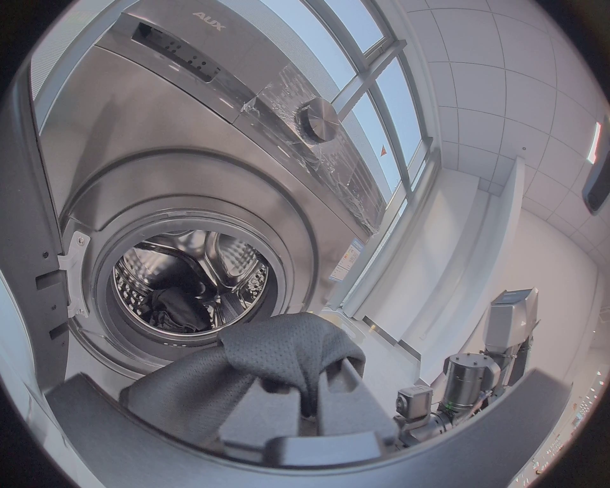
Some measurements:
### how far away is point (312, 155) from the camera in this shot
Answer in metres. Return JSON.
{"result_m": 0.21}

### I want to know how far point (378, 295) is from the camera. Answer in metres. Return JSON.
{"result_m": 2.15}

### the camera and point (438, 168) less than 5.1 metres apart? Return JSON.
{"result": true}

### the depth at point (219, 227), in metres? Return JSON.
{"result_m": 0.19}

